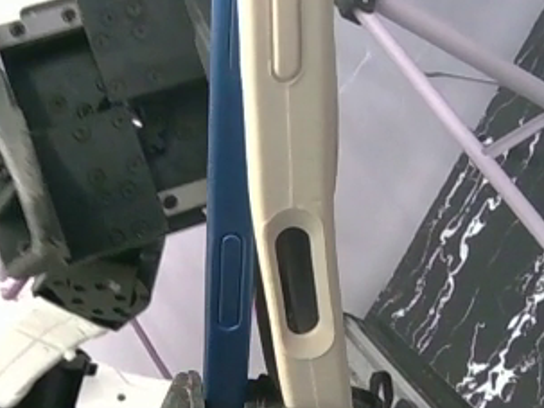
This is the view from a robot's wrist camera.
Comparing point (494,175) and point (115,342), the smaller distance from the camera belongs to point (494,175).
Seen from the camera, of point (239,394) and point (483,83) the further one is point (483,83).
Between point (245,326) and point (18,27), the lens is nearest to point (245,326).
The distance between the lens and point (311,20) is 9.8 centimeters.
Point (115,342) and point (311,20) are 79.3 centimeters apart.
